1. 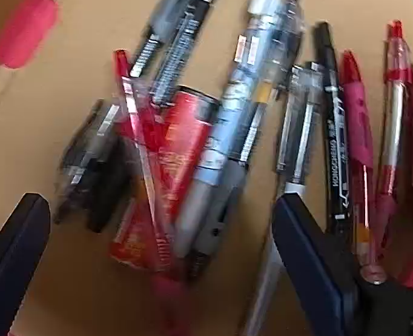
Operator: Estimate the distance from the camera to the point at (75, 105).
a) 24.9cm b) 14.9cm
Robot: b
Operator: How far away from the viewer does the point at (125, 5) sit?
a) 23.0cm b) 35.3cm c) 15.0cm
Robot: c
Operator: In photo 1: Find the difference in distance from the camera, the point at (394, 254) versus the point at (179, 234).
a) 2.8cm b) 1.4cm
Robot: a
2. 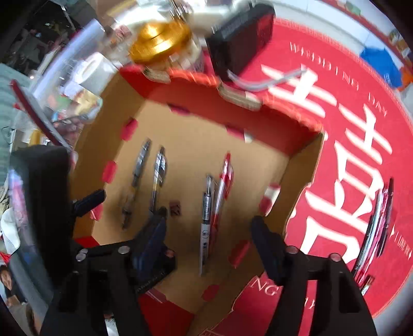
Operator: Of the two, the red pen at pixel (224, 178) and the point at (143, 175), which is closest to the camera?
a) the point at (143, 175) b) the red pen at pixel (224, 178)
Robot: b
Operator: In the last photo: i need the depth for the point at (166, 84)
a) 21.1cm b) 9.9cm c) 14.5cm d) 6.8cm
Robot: c
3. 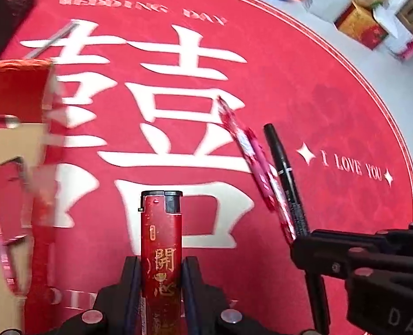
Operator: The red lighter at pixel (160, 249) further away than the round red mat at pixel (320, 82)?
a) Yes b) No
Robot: b
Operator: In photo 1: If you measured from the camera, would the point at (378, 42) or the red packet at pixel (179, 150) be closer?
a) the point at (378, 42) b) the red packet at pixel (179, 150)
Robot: b
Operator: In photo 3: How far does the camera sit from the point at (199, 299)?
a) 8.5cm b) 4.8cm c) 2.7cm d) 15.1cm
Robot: a
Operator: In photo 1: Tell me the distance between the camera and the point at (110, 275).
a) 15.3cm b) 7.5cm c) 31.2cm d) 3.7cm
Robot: a
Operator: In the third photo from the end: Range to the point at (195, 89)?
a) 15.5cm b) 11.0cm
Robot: a
